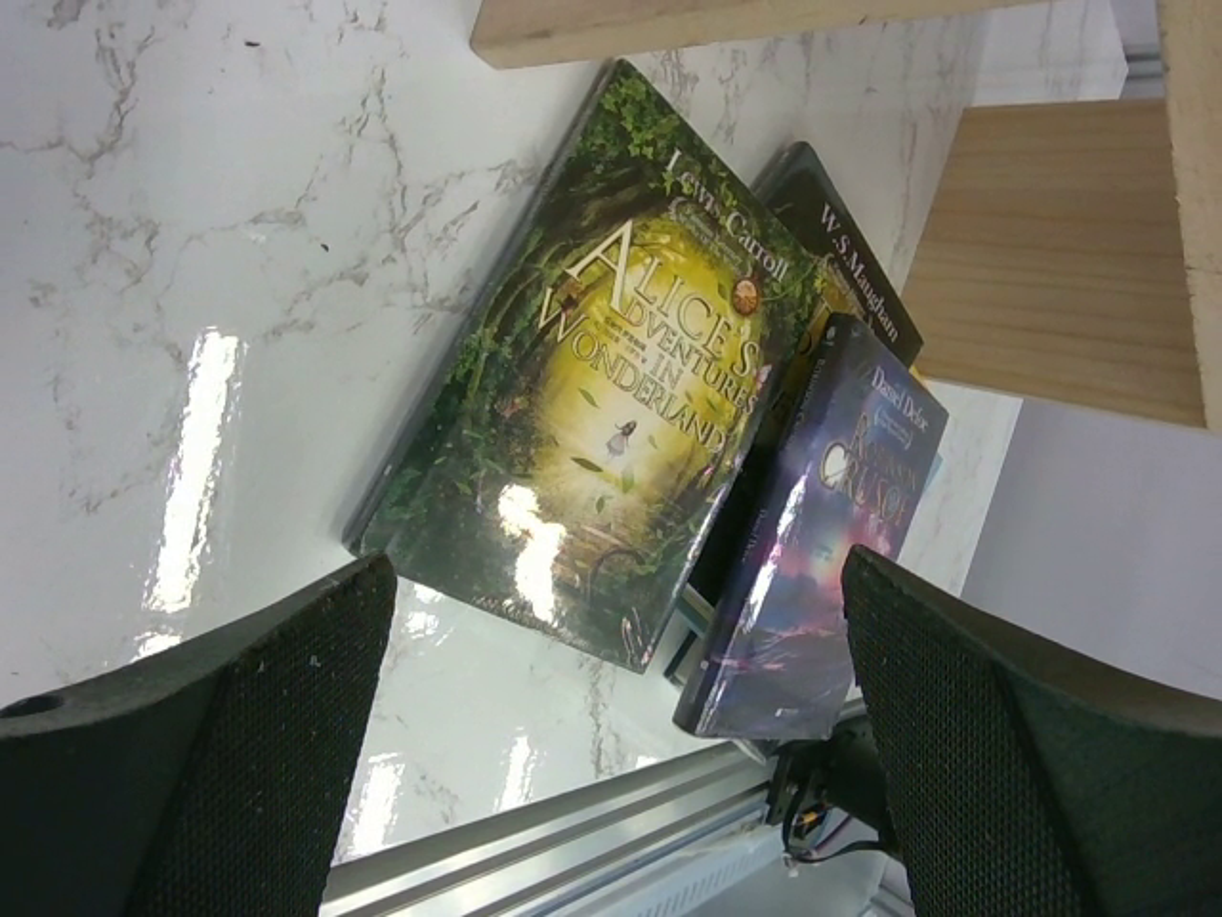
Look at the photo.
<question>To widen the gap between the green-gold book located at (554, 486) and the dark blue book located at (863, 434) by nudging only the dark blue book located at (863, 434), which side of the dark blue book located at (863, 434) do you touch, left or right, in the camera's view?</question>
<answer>Left</answer>
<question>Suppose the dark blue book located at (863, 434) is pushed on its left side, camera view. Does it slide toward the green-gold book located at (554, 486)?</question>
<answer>No</answer>
